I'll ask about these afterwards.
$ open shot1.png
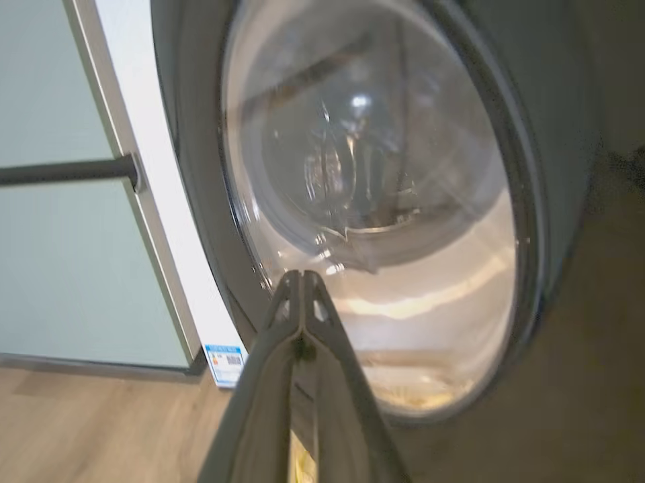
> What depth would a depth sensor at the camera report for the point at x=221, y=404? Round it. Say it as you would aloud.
Sixty-five centimetres
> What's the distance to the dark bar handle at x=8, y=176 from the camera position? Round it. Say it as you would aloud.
Forty-three centimetres
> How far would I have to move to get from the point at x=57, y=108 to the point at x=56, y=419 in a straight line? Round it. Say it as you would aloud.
Sixty-four centimetres
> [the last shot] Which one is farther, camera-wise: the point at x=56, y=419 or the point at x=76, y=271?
The point at x=56, y=419
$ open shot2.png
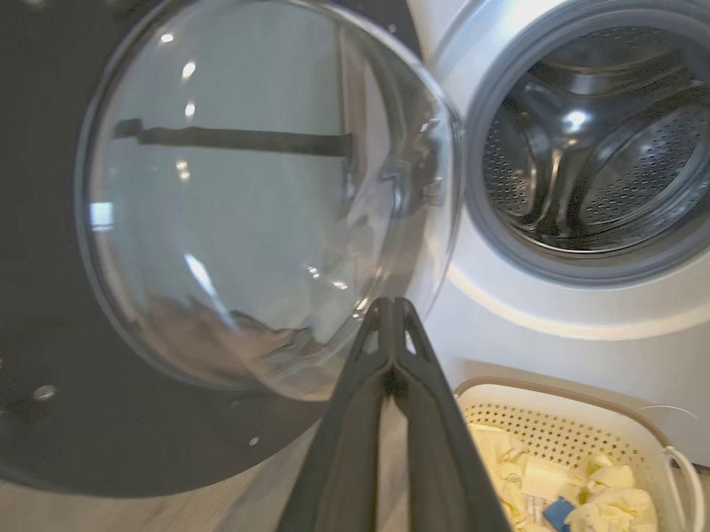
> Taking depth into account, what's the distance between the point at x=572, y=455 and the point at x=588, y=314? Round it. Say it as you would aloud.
Twenty-three centimetres
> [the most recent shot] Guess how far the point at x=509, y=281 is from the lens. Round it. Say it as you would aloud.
Fifty-one centimetres
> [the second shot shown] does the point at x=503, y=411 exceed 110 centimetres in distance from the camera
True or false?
False
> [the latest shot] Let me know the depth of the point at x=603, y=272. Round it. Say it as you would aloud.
Forty-five centimetres
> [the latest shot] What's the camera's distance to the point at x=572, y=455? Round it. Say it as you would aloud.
Fifty-three centimetres
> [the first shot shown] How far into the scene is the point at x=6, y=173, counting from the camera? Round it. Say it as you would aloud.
Forty-three centimetres
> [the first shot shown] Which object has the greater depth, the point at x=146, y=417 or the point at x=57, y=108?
The point at x=146, y=417
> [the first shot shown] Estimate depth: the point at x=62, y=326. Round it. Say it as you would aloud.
Fifty-nine centimetres
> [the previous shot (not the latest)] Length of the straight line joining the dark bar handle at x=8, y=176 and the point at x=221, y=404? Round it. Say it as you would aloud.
Fifty-four centimetres
